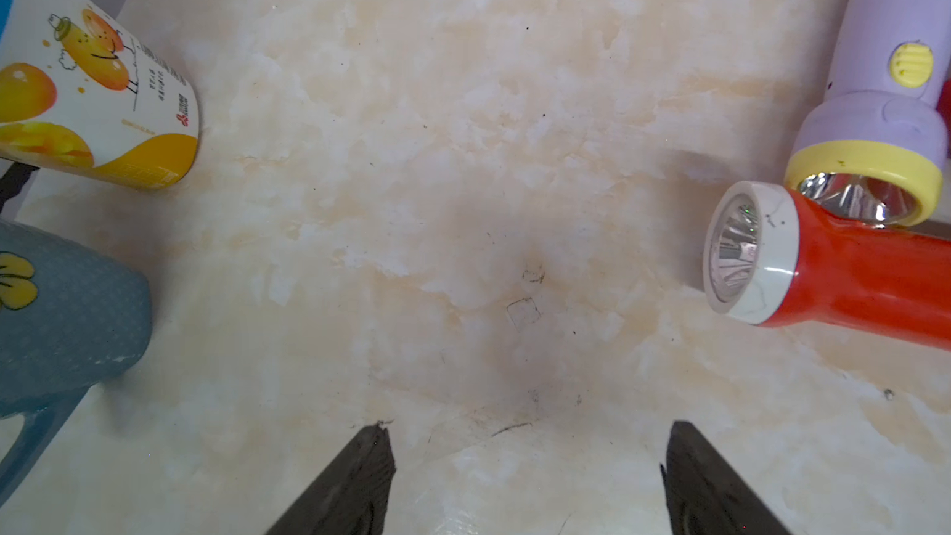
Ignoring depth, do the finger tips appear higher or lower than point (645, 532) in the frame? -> higher
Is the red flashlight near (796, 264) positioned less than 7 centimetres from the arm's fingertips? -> no
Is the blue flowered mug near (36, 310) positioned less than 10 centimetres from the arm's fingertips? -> no
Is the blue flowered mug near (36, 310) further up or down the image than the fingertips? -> up
